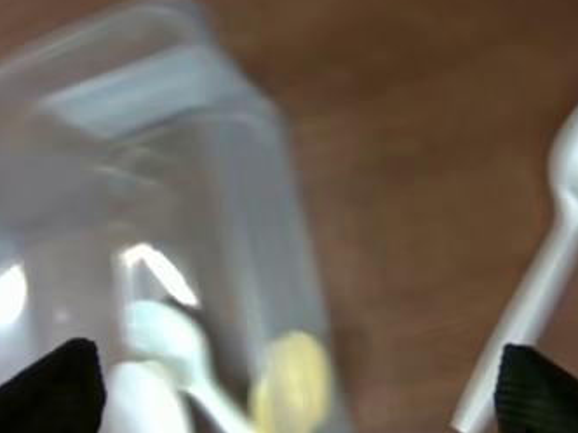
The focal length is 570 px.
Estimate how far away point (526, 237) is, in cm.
25.2
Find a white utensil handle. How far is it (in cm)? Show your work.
Pixel: (533, 303)
Edge pixels: (459, 432), (575, 230)
Size in pixels = sqrt((575 - 459)**2 + (432 - 230)**2) = 233 px
Real size ~ 10.2 cm
Distance = focal length * real size / size in pixels = 570 * 10.2 / 233 = 25.0 cm
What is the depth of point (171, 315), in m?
0.291
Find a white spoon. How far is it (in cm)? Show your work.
Pixel: (166, 336)
Edge pixels: (131, 304), (247, 419)
Size in pixels = sqrt((247 - 131)**2 + (419 - 304)**2) = 163 px
Real size ~ 8.5 cm
Distance = focal length * real size / size in pixels = 570 * 8.5 / 163 = 29.7 cm
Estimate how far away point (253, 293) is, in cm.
28.9
